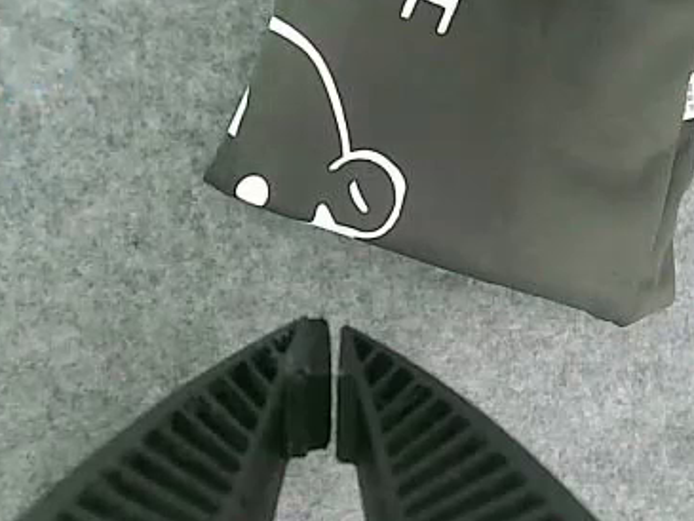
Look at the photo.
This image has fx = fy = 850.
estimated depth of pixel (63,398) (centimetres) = 27.8
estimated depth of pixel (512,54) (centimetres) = 27.2
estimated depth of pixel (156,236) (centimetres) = 27.7
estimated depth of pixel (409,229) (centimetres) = 27.1
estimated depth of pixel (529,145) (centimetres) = 27.4
